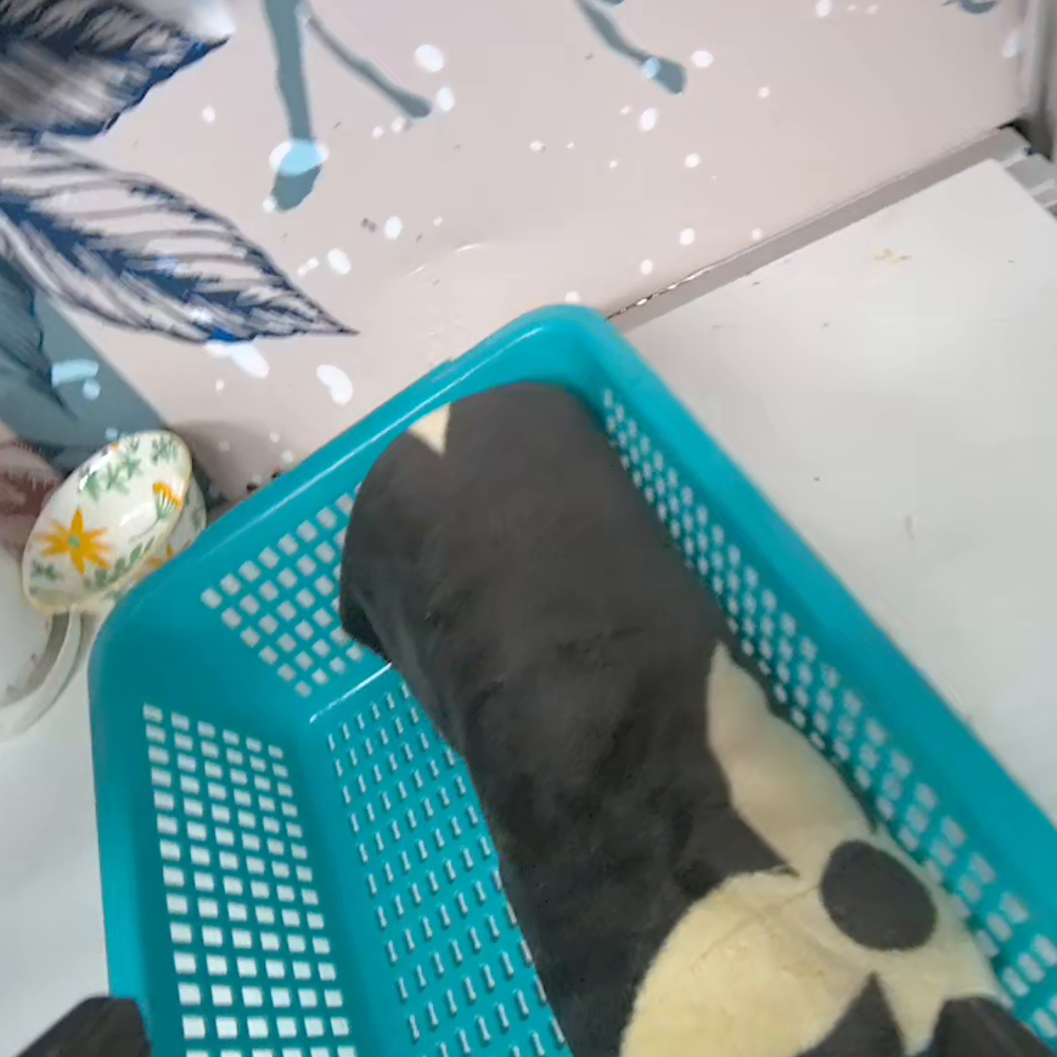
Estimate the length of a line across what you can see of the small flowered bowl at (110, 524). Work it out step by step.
Actual size ≈ 12.2 cm
Edges: (25, 596), (191, 456)
Size in the image = √((191 − 25)² + (596 − 456)²) = 217 px
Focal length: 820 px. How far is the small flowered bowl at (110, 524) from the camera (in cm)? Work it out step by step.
Distance = focal length × actual size / size in the image = 820 × 12.2 / 217 = 46.1 cm
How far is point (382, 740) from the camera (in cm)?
40.2
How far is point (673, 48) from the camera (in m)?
0.433
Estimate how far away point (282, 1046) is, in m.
0.296
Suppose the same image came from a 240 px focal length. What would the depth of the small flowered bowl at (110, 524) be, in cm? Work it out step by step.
Distance = focal length × actual size / size in the image = 240 × 12.2 / 217 = 13.5 cm
